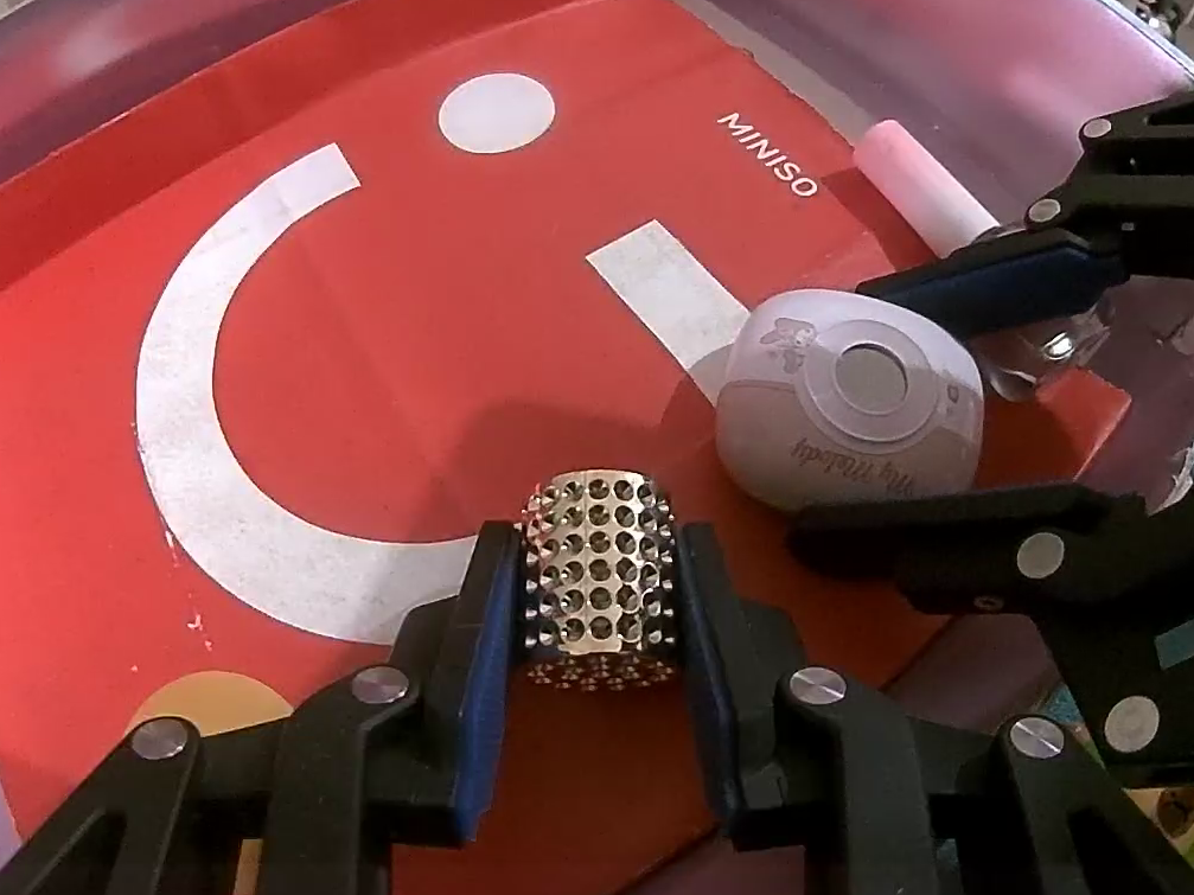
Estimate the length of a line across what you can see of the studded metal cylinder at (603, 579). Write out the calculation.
True size ~ 2.2 cm
Endpoints: (527, 581), (674, 578)
Size in the image = sqrt((674 - 527)**2 + (581 - 578)**2) = 147 px
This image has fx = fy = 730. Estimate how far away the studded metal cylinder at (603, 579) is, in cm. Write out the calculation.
Depth = focal length * true size / size in the image = 730 * 2.2 / 147 = 10.9 cm
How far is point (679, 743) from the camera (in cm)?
10.9
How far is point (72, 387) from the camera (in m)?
0.142
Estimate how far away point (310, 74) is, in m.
0.182
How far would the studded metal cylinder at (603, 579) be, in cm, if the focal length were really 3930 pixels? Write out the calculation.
Depth = focal length * true size / size in the image = 3930 * 2.2 / 147 = 58.8 cm
